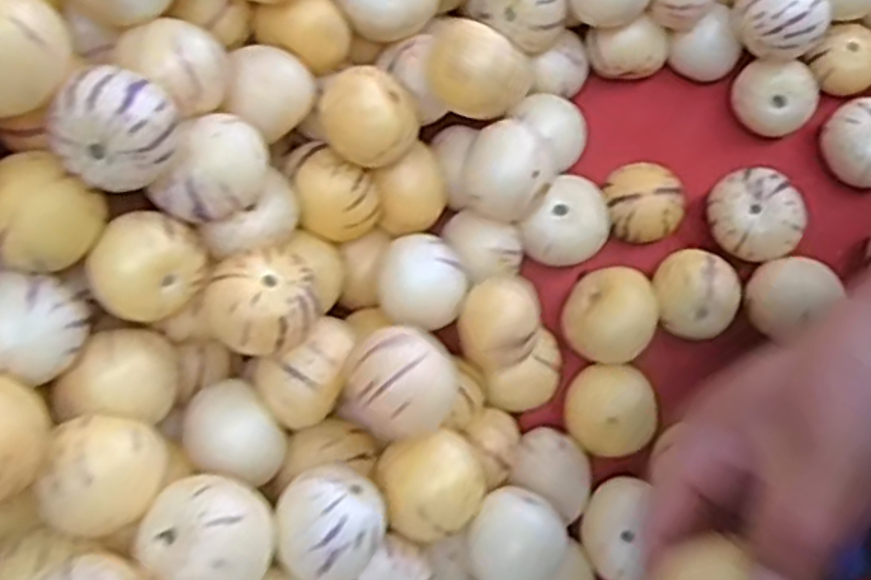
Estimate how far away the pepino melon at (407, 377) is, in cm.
40.7
